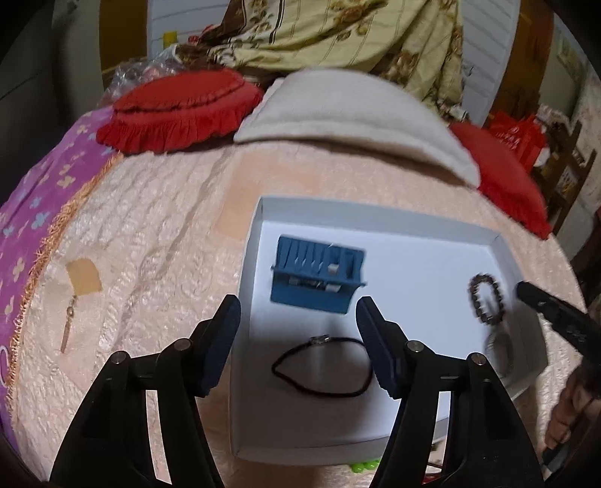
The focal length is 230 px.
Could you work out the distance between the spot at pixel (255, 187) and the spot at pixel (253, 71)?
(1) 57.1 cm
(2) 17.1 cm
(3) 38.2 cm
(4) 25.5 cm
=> (1)
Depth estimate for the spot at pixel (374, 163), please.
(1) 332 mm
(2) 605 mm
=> (1)
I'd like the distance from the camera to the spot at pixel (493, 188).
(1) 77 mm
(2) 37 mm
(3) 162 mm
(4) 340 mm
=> (4)
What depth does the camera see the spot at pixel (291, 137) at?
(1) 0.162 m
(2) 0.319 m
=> (2)
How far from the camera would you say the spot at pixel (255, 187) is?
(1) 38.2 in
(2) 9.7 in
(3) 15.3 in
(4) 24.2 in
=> (2)
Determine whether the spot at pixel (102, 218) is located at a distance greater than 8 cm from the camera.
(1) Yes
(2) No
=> (1)
